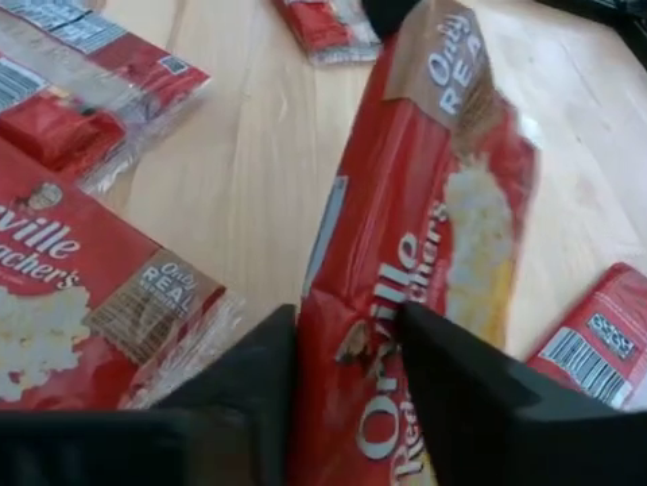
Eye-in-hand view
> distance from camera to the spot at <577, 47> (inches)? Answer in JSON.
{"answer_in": 18.9}
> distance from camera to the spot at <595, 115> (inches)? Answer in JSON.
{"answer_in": 15.6}
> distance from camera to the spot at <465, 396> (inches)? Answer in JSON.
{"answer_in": 2.7}
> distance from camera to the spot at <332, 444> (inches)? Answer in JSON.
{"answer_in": 3.4}
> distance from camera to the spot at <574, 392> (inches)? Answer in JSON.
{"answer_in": 2.5}
